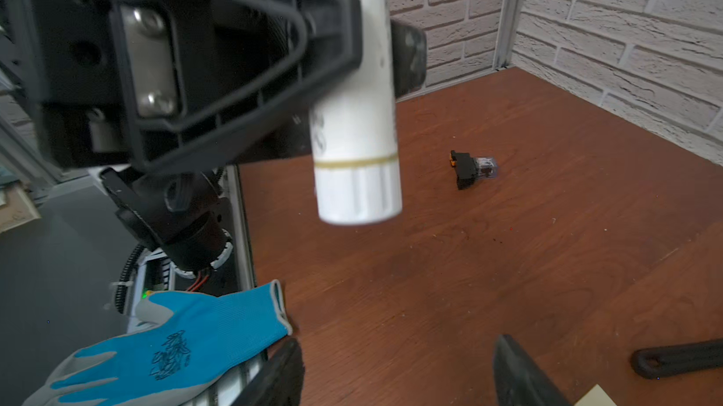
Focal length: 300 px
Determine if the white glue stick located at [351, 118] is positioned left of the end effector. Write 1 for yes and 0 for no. 1
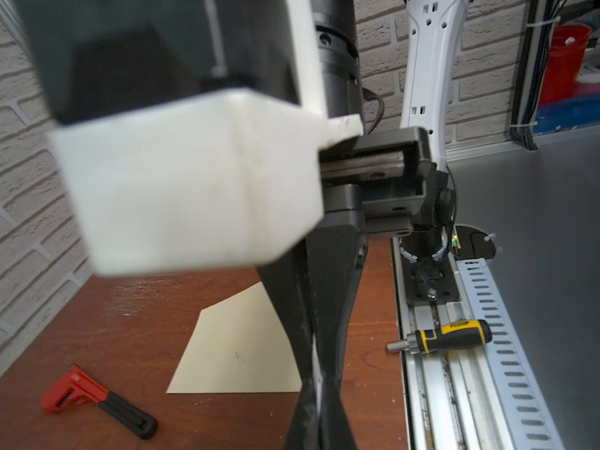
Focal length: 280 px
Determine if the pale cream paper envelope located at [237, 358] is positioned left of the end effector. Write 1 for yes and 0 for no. 1
